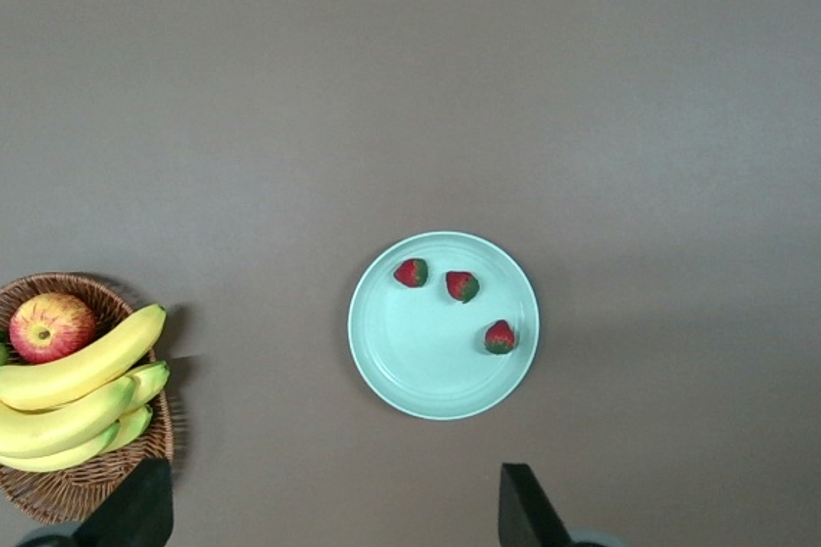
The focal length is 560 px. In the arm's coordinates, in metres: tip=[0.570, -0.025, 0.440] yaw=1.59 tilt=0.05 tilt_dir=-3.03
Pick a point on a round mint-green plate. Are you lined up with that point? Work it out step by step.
Round mint-green plate: pixel (419, 353)
Going straight down, the gripper lands at: (365, 328)
Error right in the image: about 0.058 m
Error up in the image: about -0.029 m
Image right, in the arm's axes = (cos(yaw), sin(yaw)) = (cos(1.59), sin(1.59)) = (-0.019, 1.000)
Image up, in the arm's axes = (-sin(yaw), cos(yaw)) = (-1.000, -0.019)
Move = error right * image right + error up * image up = 0.058 * (-0.019, 1.000) + (-0.029) * (-1.000, -0.019) = (0.028, 0.059) m
New position = tip + move = (0.570, -0.025) + (0.028, 0.059) = (0.598, 0.034) m
Length of the move = sqrt(0.028^2 + 0.059^2) = 0.065 m
Lined up (within 0.02 m)? 0.065 >= 0.02, so no
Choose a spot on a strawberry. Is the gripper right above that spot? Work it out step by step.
Strawberry: pixel (461, 284)
Going straight down, the gripper lands at: (365, 328)
Error right in the image: about 0.100 m
Error up in the image: about 0.046 m
Image right, in the arm's axes = (cos(yaw), sin(yaw)) = (cos(1.59), sin(1.59)) = (-0.019, 1.000)
Image up, in the arm's axes = (-sin(yaw), cos(yaw)) = (-1.000, -0.019)
Move = error right * image right + error up * image up = 0.100 * (-0.019, 1.000) + 0.046 * (-1.000, -0.019) = (-0.048, 0.099) m
New position = tip + move = (0.570, -0.025) + (-0.048, 0.099) = (0.522, 0.074) m
Length of the move = sqrt((-0.048)^2 + 0.099^2) = 0.110 m
Lined up (within 0.02 m)? 0.110 >= 0.02, so no
